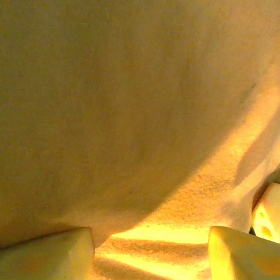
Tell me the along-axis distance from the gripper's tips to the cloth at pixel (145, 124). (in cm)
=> roughly 1.0 cm
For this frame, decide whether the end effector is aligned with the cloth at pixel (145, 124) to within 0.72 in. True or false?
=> false
